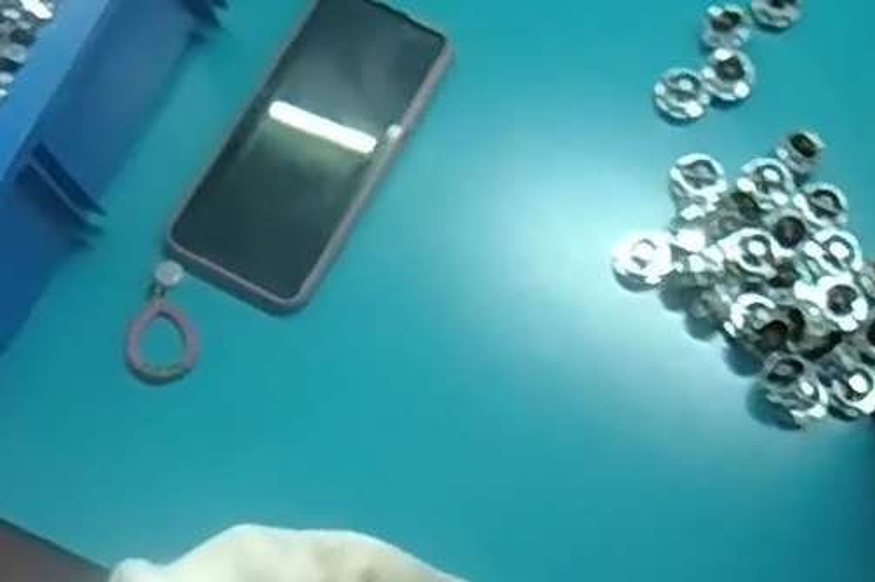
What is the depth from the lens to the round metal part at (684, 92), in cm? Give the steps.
Edges: (651, 96), (710, 96)
Physical span across the view ≈ 3.1 cm
Apparent span = 710 − 651 = 59 px
Focal length ≈ 1070 px
Distance from the camera = focal length × physical span ÷ apparent span = 1070 × 3.1 ÷ 59 = 56.2 cm
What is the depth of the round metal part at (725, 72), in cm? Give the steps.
Edges: (728, 47), (728, 103)
Physical span across the view ≈ 2.9 cm
Apparent span = 103 − 47 = 56 px
Distance from the camera = focal length × physical span ÷ apparent span = 1070 × 2.9 ÷ 56 = 55.4 cm
